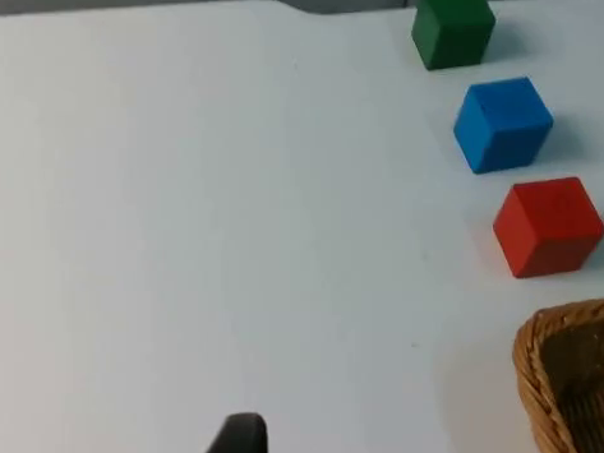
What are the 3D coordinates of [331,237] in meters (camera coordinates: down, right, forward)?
(0.008, 0.022, 0.572)

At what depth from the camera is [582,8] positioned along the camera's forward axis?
2.473 ft

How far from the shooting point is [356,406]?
49.3cm

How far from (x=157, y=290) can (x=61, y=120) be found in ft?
0.597

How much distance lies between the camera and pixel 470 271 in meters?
0.561

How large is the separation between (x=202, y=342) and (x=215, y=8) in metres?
0.346

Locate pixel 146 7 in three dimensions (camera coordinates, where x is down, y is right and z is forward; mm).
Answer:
(-199, -141, 718)

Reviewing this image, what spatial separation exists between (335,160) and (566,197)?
0.176m

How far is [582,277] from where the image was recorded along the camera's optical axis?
56.4cm

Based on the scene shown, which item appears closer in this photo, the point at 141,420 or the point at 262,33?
the point at 141,420

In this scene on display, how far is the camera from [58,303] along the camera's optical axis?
52.6cm

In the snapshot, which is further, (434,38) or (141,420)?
(434,38)

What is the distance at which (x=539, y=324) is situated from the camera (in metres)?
0.455

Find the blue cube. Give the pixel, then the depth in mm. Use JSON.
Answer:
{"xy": [503, 123], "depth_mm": 582}

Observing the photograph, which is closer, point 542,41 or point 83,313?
point 83,313

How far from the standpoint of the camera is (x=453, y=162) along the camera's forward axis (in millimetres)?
624

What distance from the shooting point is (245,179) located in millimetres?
602

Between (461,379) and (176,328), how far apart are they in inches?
7.48
